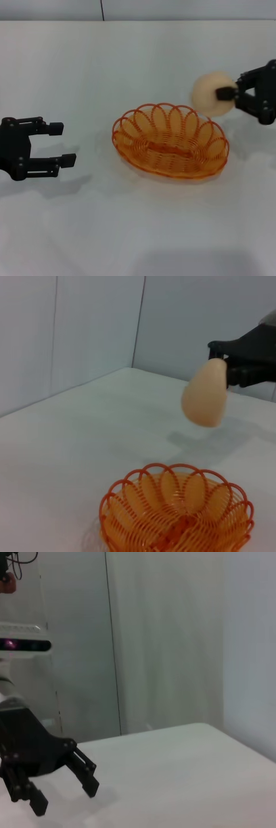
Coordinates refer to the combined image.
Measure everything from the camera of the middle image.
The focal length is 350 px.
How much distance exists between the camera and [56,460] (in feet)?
1.569

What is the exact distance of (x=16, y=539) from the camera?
33.5 centimetres

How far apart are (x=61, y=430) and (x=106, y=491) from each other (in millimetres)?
168

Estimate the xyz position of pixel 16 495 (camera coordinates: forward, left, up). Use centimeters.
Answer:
(39.5, 13.7, -9.3)

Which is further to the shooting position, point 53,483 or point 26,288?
point 26,288

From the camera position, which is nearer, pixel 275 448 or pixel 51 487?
pixel 51 487

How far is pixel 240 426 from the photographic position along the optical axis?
0.723m

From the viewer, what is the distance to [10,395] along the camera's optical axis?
0.576 m

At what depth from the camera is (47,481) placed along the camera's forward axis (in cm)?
43.1

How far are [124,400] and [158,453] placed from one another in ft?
0.741

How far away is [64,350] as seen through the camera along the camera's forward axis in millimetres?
680

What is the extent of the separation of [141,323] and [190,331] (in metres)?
0.137

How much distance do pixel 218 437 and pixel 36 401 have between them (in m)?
0.344

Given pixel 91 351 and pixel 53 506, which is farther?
pixel 91 351

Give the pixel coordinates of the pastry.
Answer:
(205, 394)

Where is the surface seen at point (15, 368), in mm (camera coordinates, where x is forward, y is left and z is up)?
(569, 200, 74)

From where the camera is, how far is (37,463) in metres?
0.463

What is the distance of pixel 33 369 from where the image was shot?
2.005 feet
